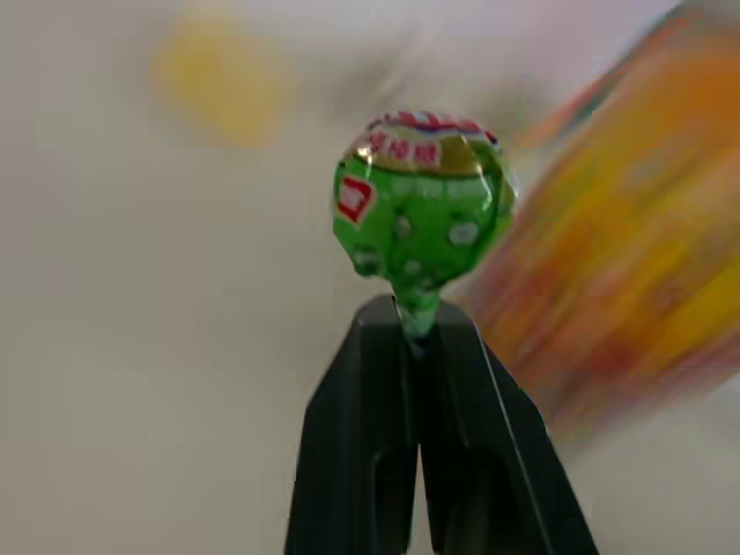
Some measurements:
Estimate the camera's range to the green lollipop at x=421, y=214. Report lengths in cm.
6.5 cm

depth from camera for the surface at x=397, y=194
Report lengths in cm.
6.5 cm

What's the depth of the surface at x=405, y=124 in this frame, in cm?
7.2 cm

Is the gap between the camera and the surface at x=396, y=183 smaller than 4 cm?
Nope

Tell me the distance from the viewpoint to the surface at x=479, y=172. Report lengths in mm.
66 mm

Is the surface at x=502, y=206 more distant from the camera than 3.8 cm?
Yep

